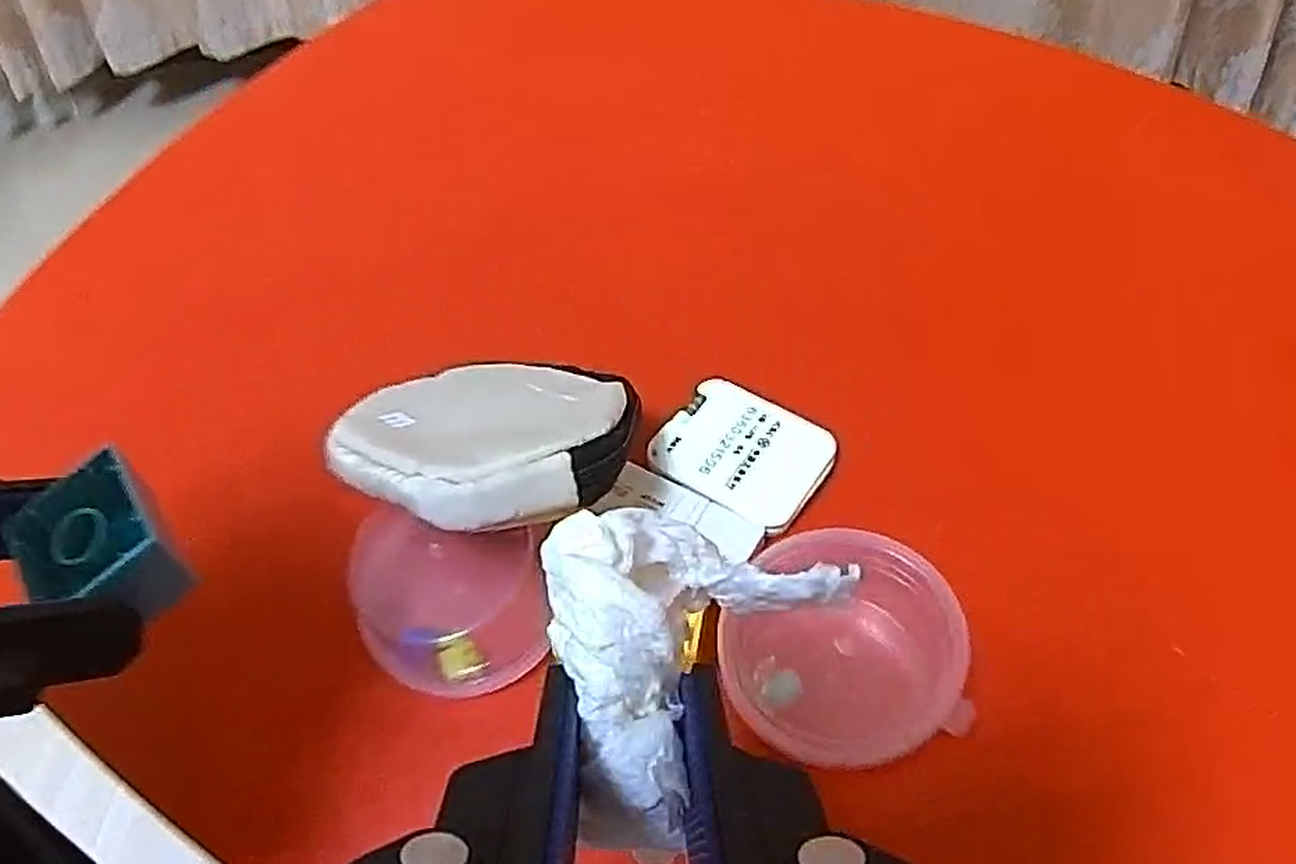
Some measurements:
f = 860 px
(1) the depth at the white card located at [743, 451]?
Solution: 9.7 inches
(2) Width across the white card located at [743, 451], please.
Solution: 1.9 inches
